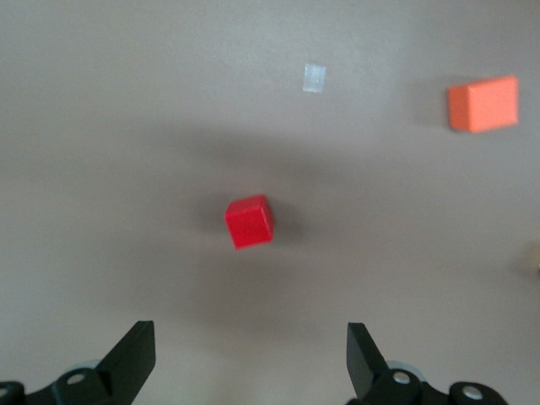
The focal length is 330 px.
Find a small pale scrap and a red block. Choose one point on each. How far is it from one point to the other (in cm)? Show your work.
Small pale scrap: at (314, 72), depth ~ 38.8 cm
Red block: at (248, 218), depth ~ 40.2 cm
Difference across the image ~ 19.2 cm
Depth difference = 40.2 - 38.8 = 1.4 cm
Straight-line distance = sqrt(difference across the image**2 + depth difference**2) = sqrt(19.2**2 + 1.4**2) = 19.3 cm
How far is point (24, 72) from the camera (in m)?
0.398
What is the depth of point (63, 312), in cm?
51.2
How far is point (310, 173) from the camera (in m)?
0.429
